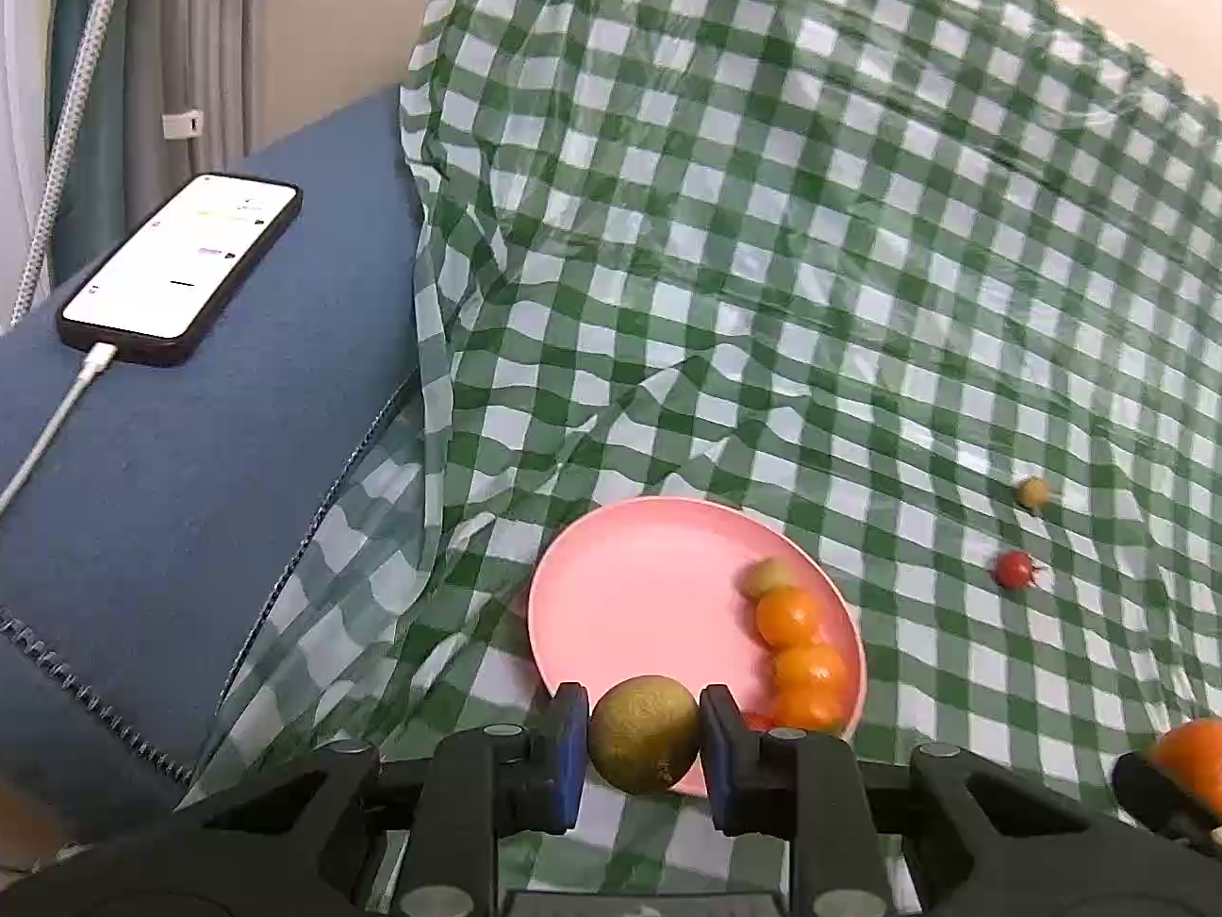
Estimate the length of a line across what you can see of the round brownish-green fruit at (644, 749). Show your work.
Real size ≈ 2.3 cm
Opposite edges: (644, 675), (644, 794)
Size in pixels = 794 − 675 = 119 px
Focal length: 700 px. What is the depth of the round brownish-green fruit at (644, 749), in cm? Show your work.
Distance = focal length × real size / size in pixels = 700 × 2.3 / 119 = 13.5 cm
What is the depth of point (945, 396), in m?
0.61
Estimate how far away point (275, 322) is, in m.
0.29
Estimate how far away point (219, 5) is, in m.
0.56
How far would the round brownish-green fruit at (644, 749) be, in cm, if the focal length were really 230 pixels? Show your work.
Distance = focal length × real size / size in pixels = 230 × 2.3 / 119 = 4.4 cm
